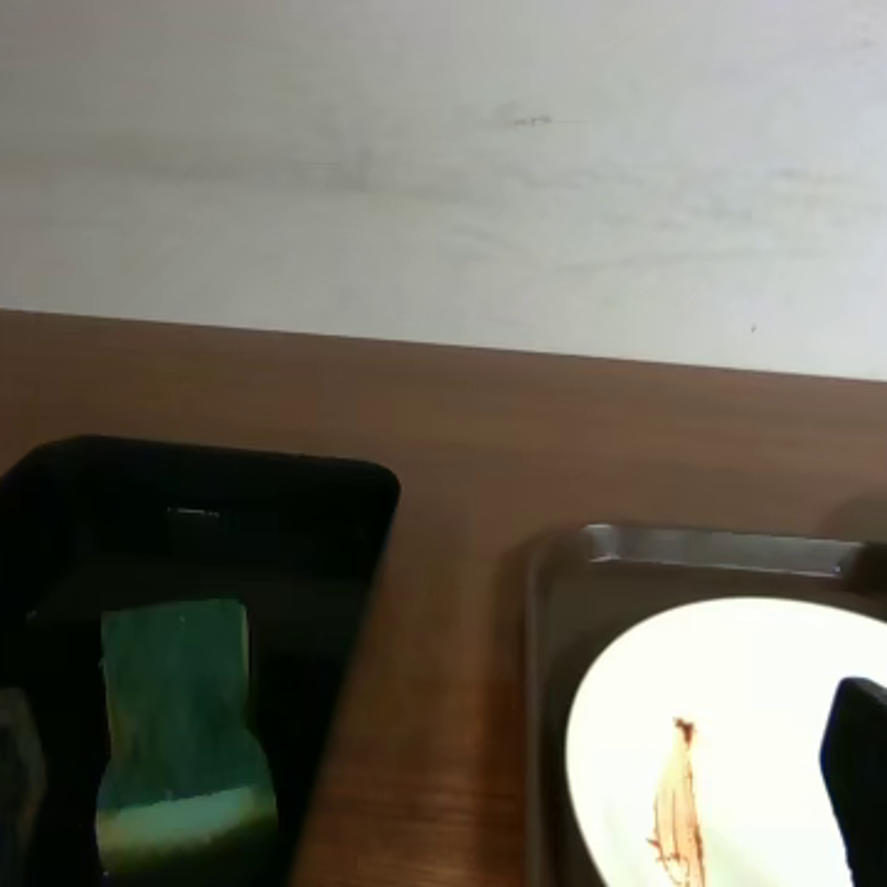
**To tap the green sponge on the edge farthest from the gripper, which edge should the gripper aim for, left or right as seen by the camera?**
Left.

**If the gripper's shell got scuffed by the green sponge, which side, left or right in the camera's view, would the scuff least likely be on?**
Right.

